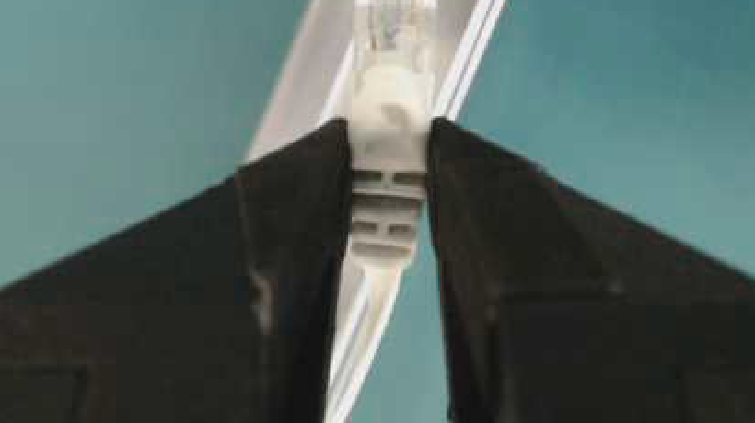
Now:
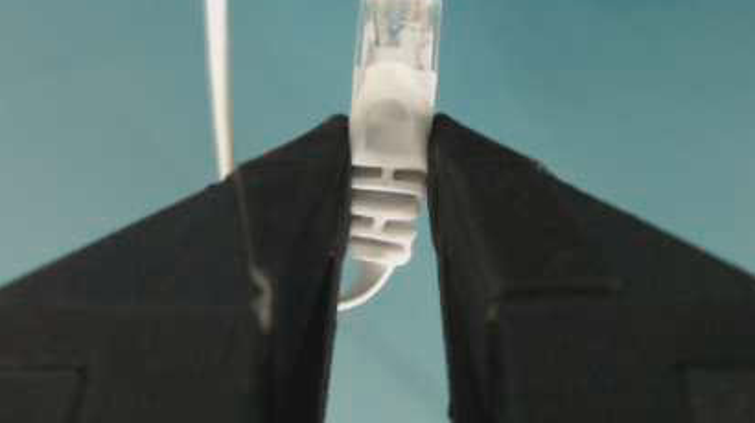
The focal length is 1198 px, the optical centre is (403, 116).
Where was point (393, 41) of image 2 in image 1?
moved
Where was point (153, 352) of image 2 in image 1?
on the gripper
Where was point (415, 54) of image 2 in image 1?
moved
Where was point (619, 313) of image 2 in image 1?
on the gripper
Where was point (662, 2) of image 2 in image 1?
out of view
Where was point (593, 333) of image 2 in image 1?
on the gripper
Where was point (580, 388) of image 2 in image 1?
on the gripper
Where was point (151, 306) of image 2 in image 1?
on the gripper
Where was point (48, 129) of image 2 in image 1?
out of view
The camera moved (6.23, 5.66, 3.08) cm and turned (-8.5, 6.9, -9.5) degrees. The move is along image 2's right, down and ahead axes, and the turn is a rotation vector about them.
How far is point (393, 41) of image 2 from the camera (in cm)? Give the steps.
In image 1: it moved, so can't triangulate
Depth ~ 15.4 cm
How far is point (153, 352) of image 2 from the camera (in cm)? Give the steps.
In image 1: it moves with the camera, so can't triangulate
Depth ~ 7.7 cm
